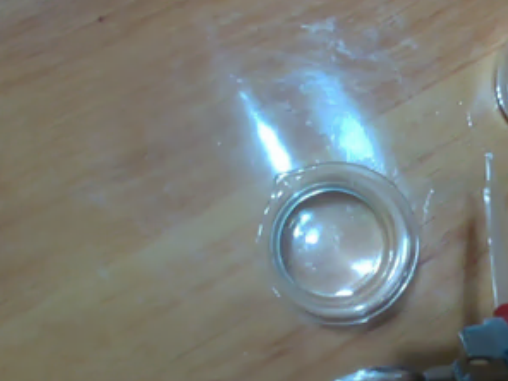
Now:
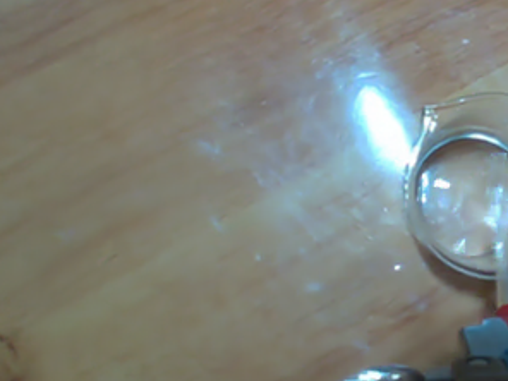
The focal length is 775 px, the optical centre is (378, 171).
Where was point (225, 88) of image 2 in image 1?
[111, 143]
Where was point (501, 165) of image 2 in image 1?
[362, 214]
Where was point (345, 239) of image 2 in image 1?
[222, 281]
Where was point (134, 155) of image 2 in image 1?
[24, 206]
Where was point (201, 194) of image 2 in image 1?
[88, 242]
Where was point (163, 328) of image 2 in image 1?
[52, 366]
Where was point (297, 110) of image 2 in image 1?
[178, 164]
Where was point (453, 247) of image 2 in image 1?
[317, 290]
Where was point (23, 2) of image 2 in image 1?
out of view
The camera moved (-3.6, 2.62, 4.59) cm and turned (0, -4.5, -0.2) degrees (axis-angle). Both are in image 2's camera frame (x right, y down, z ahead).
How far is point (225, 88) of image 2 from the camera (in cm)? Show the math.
Match in image 1: (111, 143)
Lens distortion: small
Without the rotation = (111, 143) rotated by (0, 4.5, 0.2) degrees = (178, 143)
Shift in y = 143 - 88 = 55 px
Pixels from centre = 143 - 171 = -28 px
Depth = (focal length × move down - pixels from centre × move ahead) / shift = (775 × 2.62 - (-28) × 4.59) / 55 = (2030.5 - (-128.52)) / 55 = 2159.02 / 55 = 39.3 cm
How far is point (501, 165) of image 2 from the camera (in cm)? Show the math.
Match in image 1: (362, 214)
Lens distortion: small
Without the rotation = (362, 214) rotated by (0, 4.5, 0.2) degrees = (423, 214)
Shift in x = 423 - 501 = -78 px
Pixels from centre = 423 - 378 = 45 px
Depth = (focal length × move right - pixels from centre × move ahead) / shift = (775 × (-3.6) - 45 × 4.59) / (-78) = (-2790 - 206.55) / (-78) = -2996.55 / (-78) = 38.4 cm
